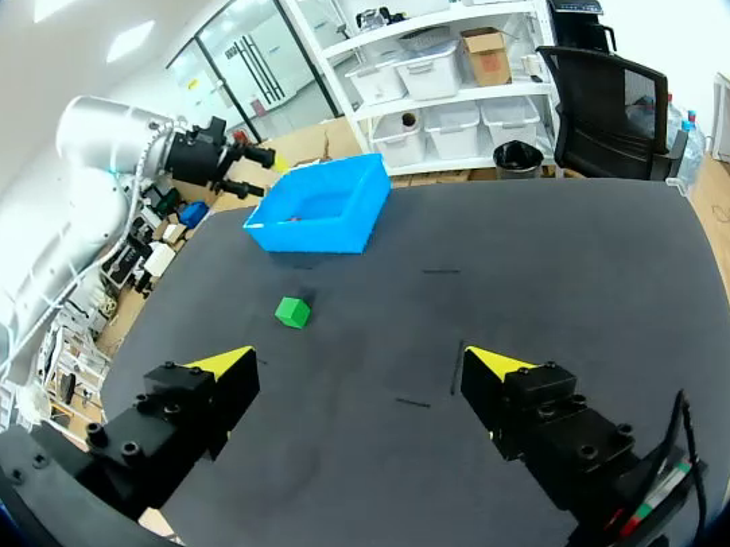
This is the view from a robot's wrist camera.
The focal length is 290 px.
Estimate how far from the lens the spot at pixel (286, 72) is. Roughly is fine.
2.9 m.

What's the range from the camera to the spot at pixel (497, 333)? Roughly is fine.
0.3 m.

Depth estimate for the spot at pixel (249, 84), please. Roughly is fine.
3.1 m.

